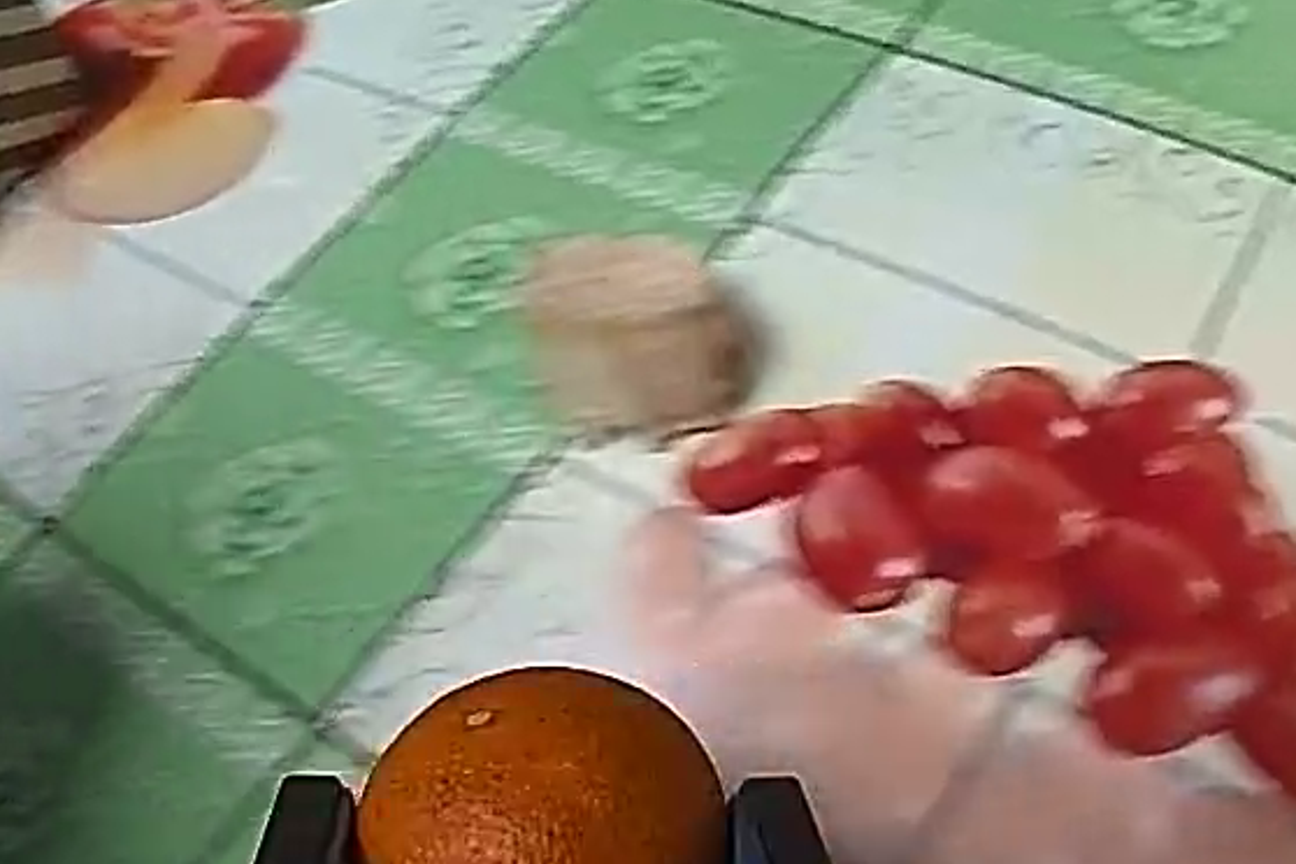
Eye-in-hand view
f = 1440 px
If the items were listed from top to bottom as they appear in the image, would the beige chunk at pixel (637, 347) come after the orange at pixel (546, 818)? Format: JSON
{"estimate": "no"}
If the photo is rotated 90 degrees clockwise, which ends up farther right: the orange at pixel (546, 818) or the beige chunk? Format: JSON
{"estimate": "the beige chunk"}
